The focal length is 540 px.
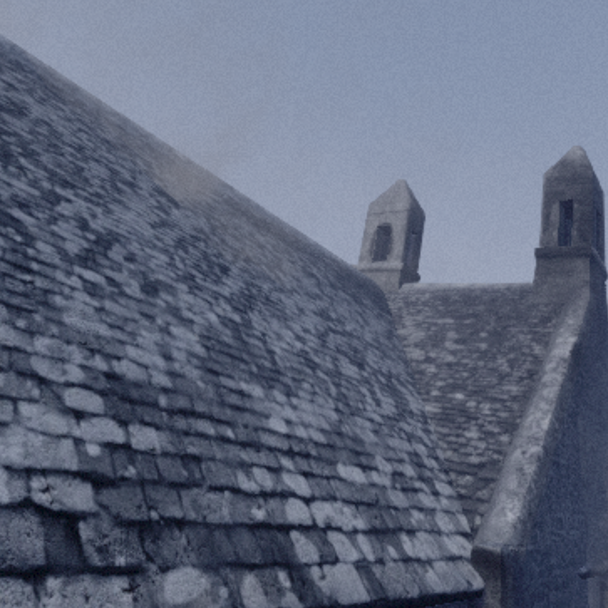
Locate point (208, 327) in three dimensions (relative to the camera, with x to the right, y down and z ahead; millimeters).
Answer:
(-1116, 235, 6406)

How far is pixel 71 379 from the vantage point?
416 centimetres

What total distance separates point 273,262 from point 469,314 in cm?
601

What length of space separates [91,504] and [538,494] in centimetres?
668

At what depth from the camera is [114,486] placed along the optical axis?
3.79 m

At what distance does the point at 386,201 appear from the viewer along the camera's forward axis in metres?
18.3

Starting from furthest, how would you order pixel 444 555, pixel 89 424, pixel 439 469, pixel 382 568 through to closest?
1. pixel 439 469
2. pixel 444 555
3. pixel 382 568
4. pixel 89 424

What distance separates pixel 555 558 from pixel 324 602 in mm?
5944

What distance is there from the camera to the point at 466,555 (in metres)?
7.25

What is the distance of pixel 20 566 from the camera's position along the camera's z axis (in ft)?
9.76

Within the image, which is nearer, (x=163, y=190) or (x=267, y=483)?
(x=267, y=483)

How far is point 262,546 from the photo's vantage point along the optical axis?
447 cm

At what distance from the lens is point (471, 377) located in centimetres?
1132

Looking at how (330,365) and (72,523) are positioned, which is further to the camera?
(330,365)

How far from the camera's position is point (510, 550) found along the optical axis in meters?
7.12

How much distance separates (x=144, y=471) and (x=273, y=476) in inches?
59.9

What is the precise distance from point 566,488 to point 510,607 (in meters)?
3.45

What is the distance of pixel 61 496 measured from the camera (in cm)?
343

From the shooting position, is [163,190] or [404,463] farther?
[163,190]

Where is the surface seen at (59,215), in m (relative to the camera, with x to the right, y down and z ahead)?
(-2.63, -0.98, 5.70)

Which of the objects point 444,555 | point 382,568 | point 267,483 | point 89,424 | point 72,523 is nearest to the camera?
point 72,523

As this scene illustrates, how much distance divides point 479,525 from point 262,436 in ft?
13.5

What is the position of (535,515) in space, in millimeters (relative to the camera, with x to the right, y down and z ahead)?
(3206, 2846, 7916)
